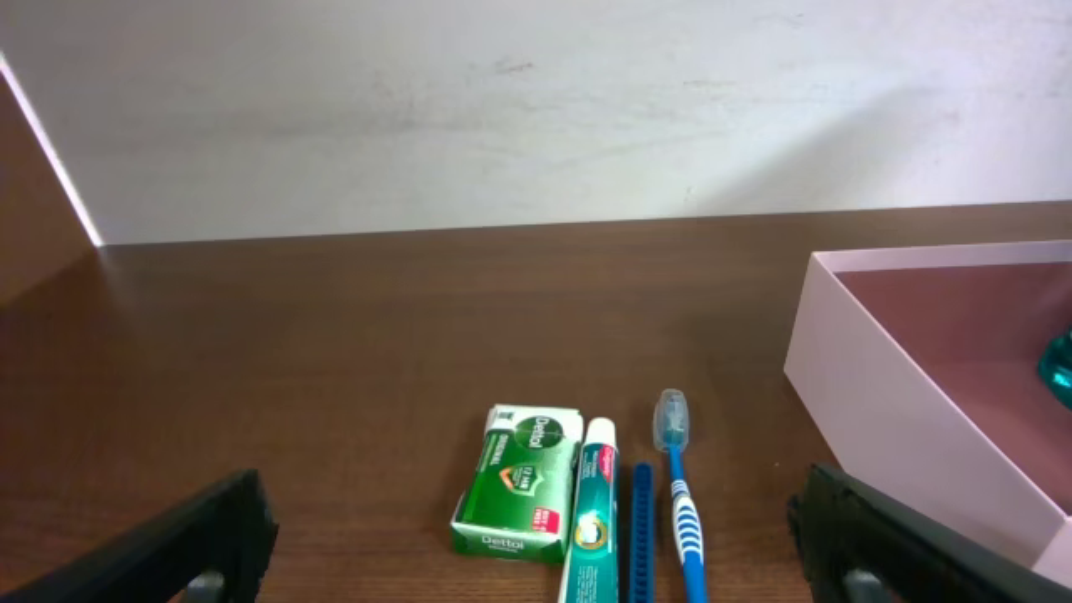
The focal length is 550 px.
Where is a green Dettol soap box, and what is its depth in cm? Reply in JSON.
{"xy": [511, 513], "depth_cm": 26.4}
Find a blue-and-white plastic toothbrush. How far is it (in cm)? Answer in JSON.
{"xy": [672, 411], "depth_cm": 32.5}
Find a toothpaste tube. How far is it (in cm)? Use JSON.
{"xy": [590, 577], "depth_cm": 24.7}
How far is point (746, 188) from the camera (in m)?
0.607
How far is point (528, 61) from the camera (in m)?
0.541
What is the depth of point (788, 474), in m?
0.309
